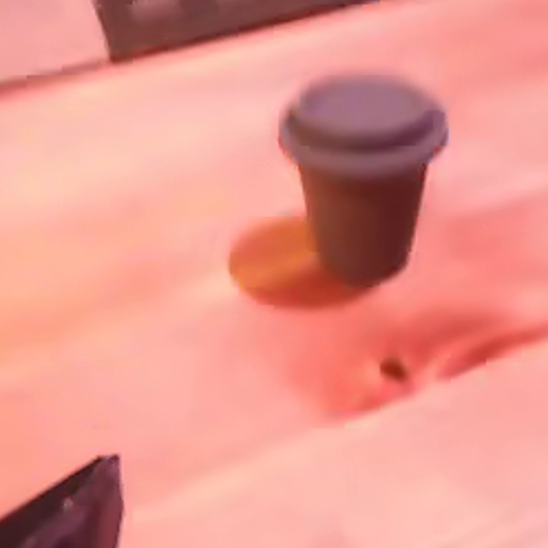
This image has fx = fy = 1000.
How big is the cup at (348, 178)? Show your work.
Physical size: about 4.2 cm
Endpoints: (322, 261), (381, 78)
Apparent size = sqrt((381 - 322)^2 + (261 - 78)^2) = 192 px
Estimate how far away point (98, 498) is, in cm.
12.2
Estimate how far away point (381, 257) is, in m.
0.218
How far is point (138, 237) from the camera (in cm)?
23.8
